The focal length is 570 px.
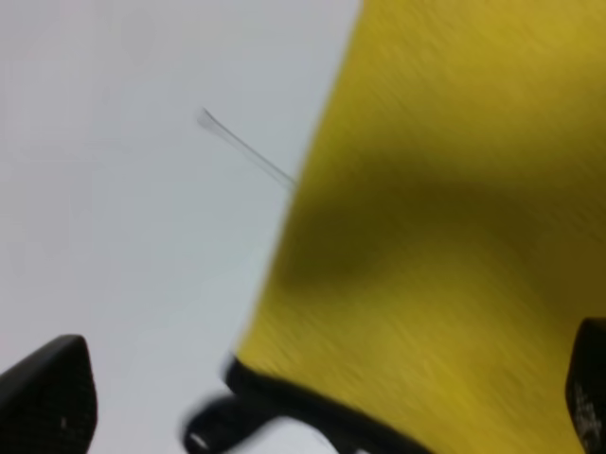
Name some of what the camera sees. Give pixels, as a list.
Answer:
- narrow black trim band (312, 410)

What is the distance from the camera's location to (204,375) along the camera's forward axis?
0.214 metres

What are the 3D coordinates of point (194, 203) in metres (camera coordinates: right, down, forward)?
(-0.040, -0.008, 0.214)

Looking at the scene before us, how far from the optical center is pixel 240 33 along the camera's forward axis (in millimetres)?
202

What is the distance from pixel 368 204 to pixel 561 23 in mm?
72

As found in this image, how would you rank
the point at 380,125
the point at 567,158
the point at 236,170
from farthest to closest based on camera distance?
the point at 236,170 > the point at 380,125 > the point at 567,158

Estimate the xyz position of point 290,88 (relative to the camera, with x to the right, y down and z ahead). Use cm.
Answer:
(-0.4, -4.6, 19.5)

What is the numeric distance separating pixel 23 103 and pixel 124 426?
0.140 meters

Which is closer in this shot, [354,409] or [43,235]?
[354,409]

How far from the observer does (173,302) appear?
220mm

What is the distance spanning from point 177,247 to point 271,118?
61 mm

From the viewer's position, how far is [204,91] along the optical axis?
0.687 feet

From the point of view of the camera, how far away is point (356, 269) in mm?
182

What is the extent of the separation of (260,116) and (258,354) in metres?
0.082

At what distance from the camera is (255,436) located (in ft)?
0.673

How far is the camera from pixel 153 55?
21.7 cm

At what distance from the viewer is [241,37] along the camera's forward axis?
20.1cm

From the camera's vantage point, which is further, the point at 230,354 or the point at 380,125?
the point at 230,354
